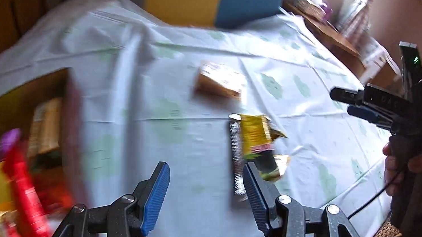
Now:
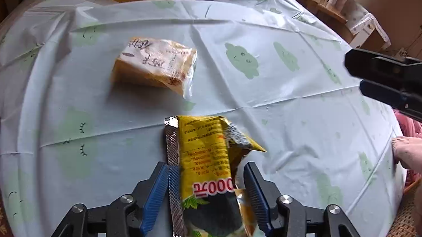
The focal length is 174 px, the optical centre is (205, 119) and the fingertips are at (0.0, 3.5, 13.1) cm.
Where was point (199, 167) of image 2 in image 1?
[254, 138]
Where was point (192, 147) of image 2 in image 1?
[250, 129]
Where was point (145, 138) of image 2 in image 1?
[217, 124]
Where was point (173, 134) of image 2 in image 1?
[236, 123]
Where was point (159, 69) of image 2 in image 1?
[227, 85]
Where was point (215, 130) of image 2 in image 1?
[262, 120]
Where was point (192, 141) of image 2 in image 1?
[250, 126]
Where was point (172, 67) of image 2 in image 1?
[234, 85]
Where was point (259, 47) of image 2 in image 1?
[283, 78]
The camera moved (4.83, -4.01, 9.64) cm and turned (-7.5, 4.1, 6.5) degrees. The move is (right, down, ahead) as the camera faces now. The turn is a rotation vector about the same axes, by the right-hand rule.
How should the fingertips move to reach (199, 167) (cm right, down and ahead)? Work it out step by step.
In image 1: (254, 138)
Lens distortion: small
With the camera's turn undone = (254, 138) rotated by (7.5, -4.1, -6.5) degrees = (241, 110)
Shift in y = 110 - 167 = -57 px
Pixels from centre = 110 - 119 = -9 px
Depth = (focal length · move down - pixels from centre · move ahead) / shift = (174 · (-4.01) - (-9) · 9.64) / (-57) = (-697.74 - (-86.76)) / (-57) = -610.98 / (-57) = 10.7 cm
Right of the camera = (x - centre x) · depth / focal length = (199 - 205) · 10.7 / 174 = -0.4 cm
Down from the camera = (y - centre y) · depth / focal length = (167 - 119) · 10.7 / 174 = 3.0 cm
From the fingertips = (right, down, depth) - fingertips = (-0.4, 3.0, 10.7) - (0.0, 3.5, 13.1) = (-0.4, -0.5, -2.4) cm
Would the fingertips close on that exact spot? maybe
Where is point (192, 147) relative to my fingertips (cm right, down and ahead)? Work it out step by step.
In image 1: (250, 129)
Lens distortion: small
With the camera's turn undone = (250, 129) rotated by (7.5, -4.1, -6.5) degrees = (237, 102)
Shift in x = 237 - 192 = 45 px
Pixels from centre = 237 - 205 = 32 px
Depth = (focal length · move right - pixels from centre · move ahead) / shift = (174 · 4.83 - 32 · 9.64) / 45 = (840.42 - 308.48) / 45 = 531.94 / 45 = 11.8 cm
Right of the camera = (x - centre x) · depth / focal length = (192 - 205) · 11.8 / 174 = -0.9 cm
Down from the camera = (y - centre y) · depth / focal length = (147 - 119) · 11.8 / 174 = 1.9 cm
From the fingertips = (right, down, depth) - fingertips = (-0.9, 1.9, 11.8) - (0.0, 3.5, 13.1) = (-0.9, -1.6, -1.3) cm
Would the fingertips close on that exact spot? maybe
